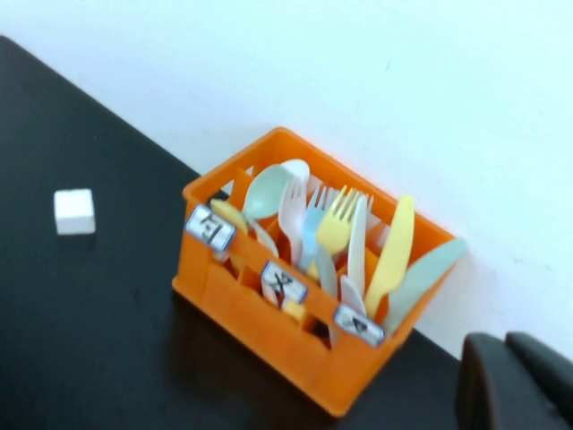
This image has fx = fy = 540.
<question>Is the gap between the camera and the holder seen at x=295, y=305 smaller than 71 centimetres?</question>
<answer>yes</answer>
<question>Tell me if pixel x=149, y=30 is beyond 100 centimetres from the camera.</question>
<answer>no</answer>
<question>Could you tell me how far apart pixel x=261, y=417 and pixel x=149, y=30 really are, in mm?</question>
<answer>around 392 millimetres</answer>
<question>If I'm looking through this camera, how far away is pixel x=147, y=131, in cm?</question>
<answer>around 64.3 centimetres</answer>
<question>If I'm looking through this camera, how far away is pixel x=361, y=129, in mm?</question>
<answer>around 474 millimetres</answer>
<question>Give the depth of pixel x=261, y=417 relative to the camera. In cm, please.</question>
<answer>around 45.3 centimetres</answer>
